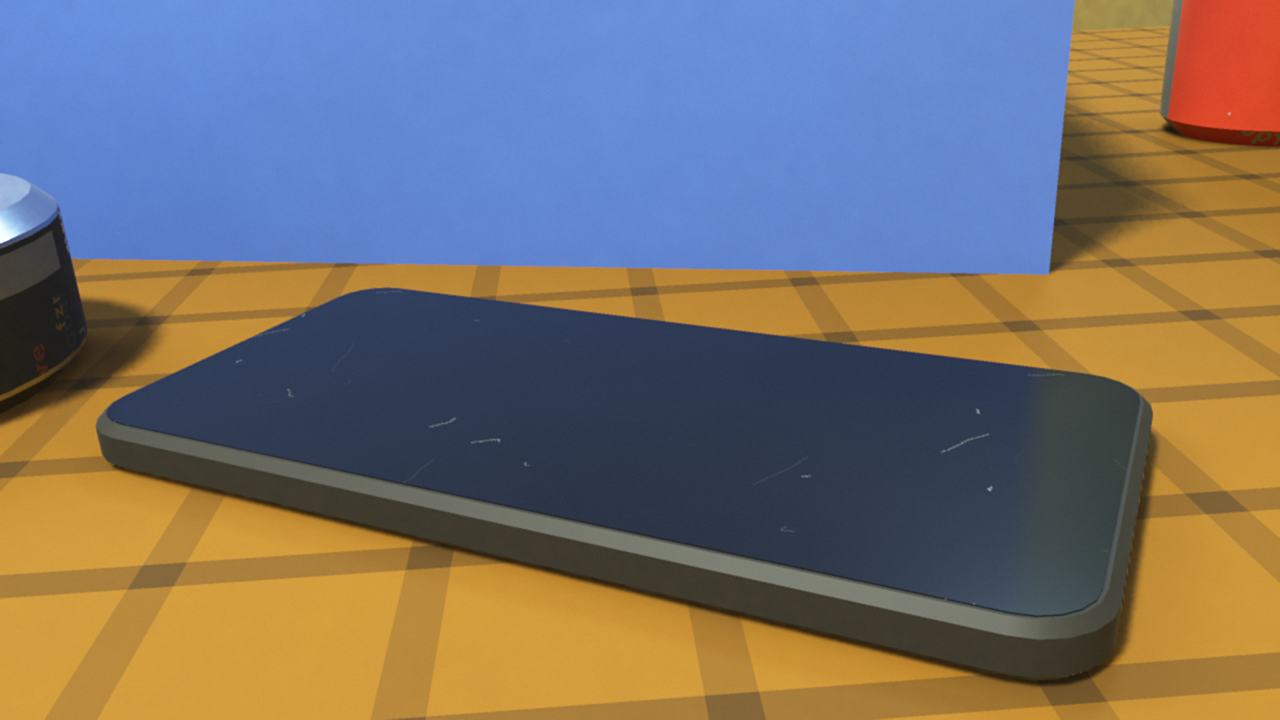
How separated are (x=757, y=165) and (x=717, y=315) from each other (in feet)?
0.137

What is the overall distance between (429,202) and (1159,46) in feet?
1.596

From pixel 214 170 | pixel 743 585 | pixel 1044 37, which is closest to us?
pixel 743 585

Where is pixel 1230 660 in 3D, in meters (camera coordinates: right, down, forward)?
(0.066, 0.034, 0.129)

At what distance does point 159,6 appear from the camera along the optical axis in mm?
276

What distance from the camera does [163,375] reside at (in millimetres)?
224

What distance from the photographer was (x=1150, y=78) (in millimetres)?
515

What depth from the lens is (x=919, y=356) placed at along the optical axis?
0.195 meters

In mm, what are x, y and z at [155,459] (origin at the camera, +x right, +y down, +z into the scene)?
(-76, 16, 179)

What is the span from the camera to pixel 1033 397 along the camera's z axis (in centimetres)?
17.7

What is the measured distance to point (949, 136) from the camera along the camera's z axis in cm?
25.3

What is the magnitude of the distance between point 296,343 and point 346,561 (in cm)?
6.9

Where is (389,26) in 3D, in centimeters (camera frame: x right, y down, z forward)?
(-5.8, -7.8, 26.7)

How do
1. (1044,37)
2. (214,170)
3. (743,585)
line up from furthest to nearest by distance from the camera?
(214,170)
(1044,37)
(743,585)

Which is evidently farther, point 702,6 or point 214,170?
point 214,170

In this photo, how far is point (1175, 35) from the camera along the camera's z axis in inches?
15.18

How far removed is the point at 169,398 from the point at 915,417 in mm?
122

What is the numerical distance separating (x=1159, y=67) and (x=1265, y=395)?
1.327 feet

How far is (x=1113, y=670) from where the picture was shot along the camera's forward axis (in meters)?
0.128

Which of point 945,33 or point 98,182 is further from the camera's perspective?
point 98,182

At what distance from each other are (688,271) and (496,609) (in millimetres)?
143

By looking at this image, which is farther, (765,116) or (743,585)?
(765,116)

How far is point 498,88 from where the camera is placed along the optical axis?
268mm
